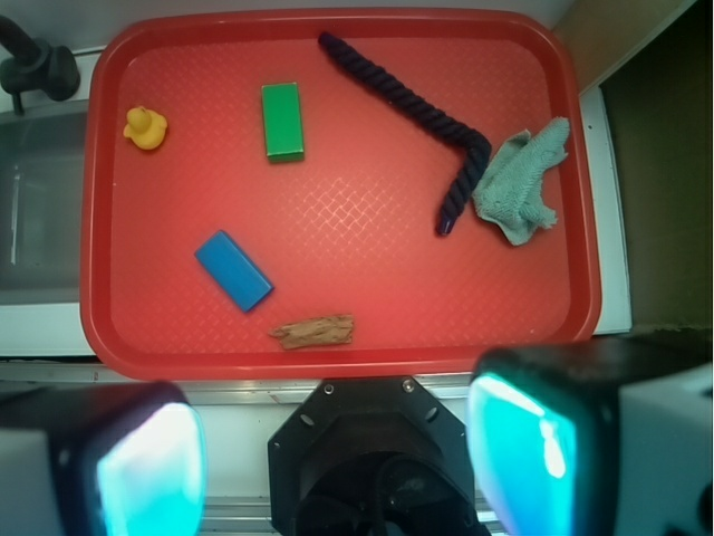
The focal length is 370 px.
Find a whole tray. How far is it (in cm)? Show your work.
Pixel: (335, 356)
Edge pixels: (84, 198), (589, 188)
Apparent size = √((589 − 84)² + (198 − 188)²) = 505 px
Real size ≈ 41.1 cm
Distance from the camera = focal length × real size ÷ apparent size = 370 × 41.1 ÷ 505 = 30.1 cm
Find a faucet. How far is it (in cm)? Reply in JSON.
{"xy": [35, 68], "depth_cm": 27.4}
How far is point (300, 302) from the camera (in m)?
0.294
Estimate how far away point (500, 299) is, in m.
0.297
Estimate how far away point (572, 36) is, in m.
0.298
